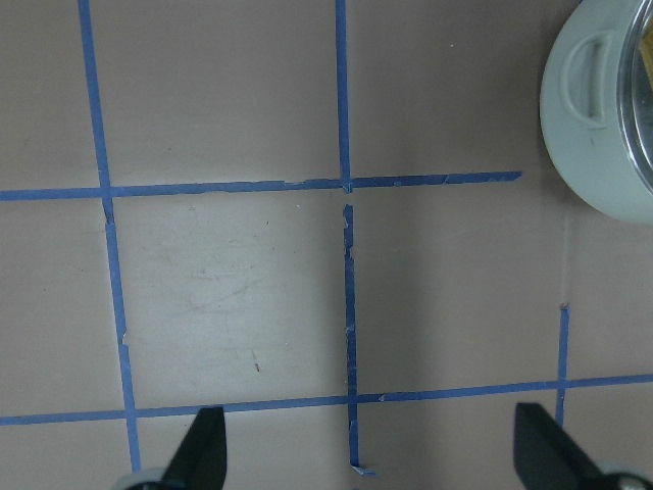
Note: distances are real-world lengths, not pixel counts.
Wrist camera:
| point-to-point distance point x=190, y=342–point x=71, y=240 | 15.6 cm |
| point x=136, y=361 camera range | 49.8 cm |
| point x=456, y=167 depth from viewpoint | 48.5 cm |
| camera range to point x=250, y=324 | 49.9 cm |
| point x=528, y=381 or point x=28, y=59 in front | point x=28, y=59 |
